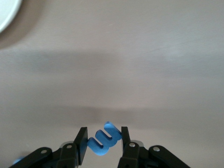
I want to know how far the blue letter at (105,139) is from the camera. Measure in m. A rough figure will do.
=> It's roughly 0.15 m from the lens.
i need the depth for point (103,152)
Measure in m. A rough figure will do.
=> Roughly 0.15 m from the viewpoint.
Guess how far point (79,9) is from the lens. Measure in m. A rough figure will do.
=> Around 0.18 m.
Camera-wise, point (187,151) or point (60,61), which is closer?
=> I'd say point (60,61).
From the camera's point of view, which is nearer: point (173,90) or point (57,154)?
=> Going with point (57,154).
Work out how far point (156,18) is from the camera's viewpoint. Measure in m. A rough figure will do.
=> Point (156,18) sits about 0.19 m away.
